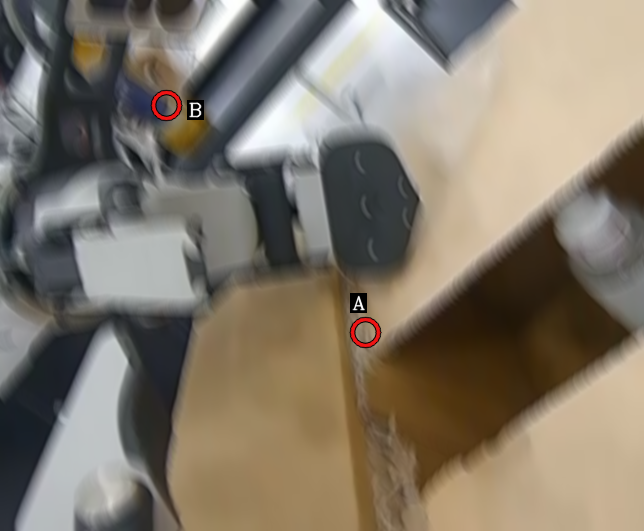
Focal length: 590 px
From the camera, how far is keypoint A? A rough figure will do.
0.25 m
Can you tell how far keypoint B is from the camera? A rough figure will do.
0.79 m
